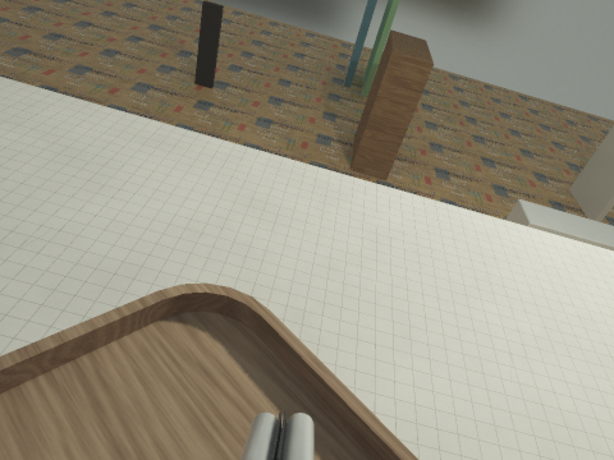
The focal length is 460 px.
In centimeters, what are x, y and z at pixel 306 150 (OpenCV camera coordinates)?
(-0.3, -41.3, 237.9)

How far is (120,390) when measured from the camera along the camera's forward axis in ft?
0.629

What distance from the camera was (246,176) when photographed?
0.350 m

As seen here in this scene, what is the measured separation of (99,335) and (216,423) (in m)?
0.063

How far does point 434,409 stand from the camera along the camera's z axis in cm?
22.6

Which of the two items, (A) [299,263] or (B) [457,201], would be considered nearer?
(A) [299,263]

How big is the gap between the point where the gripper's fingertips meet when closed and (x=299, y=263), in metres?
0.136

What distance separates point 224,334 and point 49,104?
0.853 ft

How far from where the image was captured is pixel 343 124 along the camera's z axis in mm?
2754

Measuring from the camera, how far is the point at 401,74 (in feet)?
6.622

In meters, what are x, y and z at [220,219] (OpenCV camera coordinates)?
(-0.057, -0.007, 0.302)

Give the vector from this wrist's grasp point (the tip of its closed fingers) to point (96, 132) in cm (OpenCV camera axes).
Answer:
(-15.0, -14.9, 18.6)

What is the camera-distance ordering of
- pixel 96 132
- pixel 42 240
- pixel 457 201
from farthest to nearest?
pixel 457 201, pixel 96 132, pixel 42 240

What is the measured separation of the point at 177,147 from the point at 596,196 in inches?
108.20

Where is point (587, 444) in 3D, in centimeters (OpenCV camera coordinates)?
(14.1, 10.8, 23.2)

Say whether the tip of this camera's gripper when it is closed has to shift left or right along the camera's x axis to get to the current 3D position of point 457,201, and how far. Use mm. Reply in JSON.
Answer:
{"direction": "right", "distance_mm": 771}

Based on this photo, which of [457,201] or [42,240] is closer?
[42,240]

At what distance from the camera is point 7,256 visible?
0.236m

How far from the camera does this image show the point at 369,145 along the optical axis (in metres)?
2.228

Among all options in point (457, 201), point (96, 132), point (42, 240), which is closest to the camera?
point (42, 240)

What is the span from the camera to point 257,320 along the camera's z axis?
0.226 metres

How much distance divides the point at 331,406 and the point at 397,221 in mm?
180

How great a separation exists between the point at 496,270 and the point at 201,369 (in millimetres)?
226

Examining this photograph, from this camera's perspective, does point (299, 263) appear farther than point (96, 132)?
No

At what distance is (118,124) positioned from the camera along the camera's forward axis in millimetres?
364

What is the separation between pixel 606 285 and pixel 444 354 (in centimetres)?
18.4
